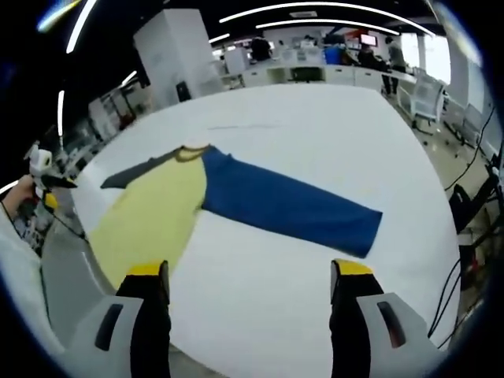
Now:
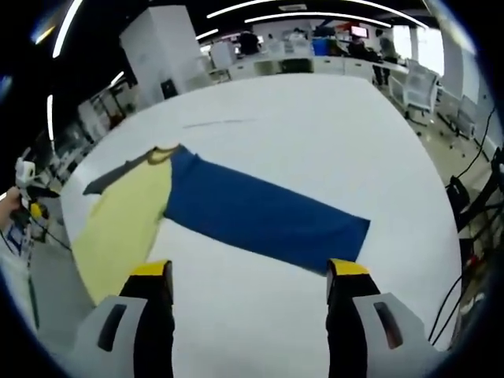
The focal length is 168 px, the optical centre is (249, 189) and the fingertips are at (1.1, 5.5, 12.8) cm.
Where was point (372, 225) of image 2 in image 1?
[384, 217]
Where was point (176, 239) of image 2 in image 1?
[216, 228]
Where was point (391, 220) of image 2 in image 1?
[399, 214]
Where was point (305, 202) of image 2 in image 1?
[328, 197]
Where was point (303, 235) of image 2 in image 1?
[328, 223]
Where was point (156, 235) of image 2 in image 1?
[194, 224]
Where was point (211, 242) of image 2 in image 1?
[252, 229]
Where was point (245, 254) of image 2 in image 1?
[282, 239]
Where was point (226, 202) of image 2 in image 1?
[263, 196]
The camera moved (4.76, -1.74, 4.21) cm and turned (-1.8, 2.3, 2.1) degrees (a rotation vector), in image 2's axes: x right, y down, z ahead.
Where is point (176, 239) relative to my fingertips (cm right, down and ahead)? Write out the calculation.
Same point in image 1: (216, 228)
Lens distortion: too large to triangulate
Depth by eye ~ 23.3 cm
Right of the camera ~ -11.1 cm
Down from the camera ~ 7.6 cm
From the fingertips = (right, down, depth) - fingertips = (-11.1, 7.6, 23.3) - (1.1, 5.5, 12.8) = (-12.2, 2.1, 10.5) cm
Is that point where the fingertips would close? no
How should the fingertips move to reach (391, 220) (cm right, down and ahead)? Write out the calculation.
Same point in image 1: (399, 214)
Lens distortion: too large to triangulate
Depth by eye ~ 16.4 cm
Right of the camera ~ 19.5 cm
Down from the camera ~ 4.3 cm
From the fingertips = (right, down, depth) - fingertips = (19.5, 4.3, 16.4) - (1.1, 5.5, 12.8) = (18.4, -1.2, 3.6) cm
Is that point where the fingertips would close? no
